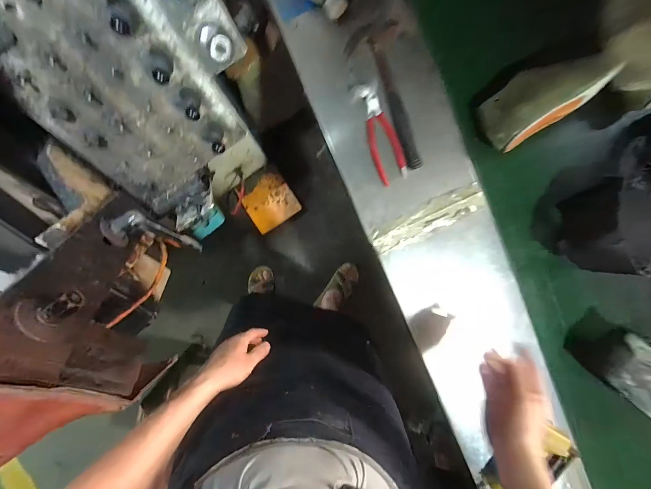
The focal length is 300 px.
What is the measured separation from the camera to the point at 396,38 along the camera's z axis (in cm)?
51.8

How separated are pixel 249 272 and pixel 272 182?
15.85 inches

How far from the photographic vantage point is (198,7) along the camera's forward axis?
42.7cm

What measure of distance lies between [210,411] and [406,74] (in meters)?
0.646

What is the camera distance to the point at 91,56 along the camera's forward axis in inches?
16.30

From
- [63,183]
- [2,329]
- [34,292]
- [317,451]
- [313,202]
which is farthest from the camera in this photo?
[313,202]

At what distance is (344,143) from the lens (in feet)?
1.734

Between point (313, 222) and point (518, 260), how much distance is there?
82.8 centimetres

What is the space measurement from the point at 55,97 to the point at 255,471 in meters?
0.548

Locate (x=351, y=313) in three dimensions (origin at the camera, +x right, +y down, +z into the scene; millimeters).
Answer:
(106, 282, 1235)

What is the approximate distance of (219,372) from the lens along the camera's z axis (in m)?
0.453

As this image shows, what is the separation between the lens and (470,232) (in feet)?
1.846

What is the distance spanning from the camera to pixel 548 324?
2.103 ft

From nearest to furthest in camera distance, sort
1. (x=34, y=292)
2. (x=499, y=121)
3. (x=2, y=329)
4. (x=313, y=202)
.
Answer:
1. (x=2, y=329)
2. (x=34, y=292)
3. (x=499, y=121)
4. (x=313, y=202)

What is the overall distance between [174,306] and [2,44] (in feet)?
3.085

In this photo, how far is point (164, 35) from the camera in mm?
431

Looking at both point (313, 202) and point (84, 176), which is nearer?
point (84, 176)

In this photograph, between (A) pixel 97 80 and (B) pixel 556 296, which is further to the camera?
(B) pixel 556 296

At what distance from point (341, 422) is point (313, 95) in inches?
20.19

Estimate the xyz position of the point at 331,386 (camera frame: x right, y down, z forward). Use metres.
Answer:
(0.011, 0.257, 0.549)

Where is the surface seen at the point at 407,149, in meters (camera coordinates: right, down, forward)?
(0.143, -0.166, 0.526)

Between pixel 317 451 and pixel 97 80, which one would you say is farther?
pixel 97 80

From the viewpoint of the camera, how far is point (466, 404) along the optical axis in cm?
60.9
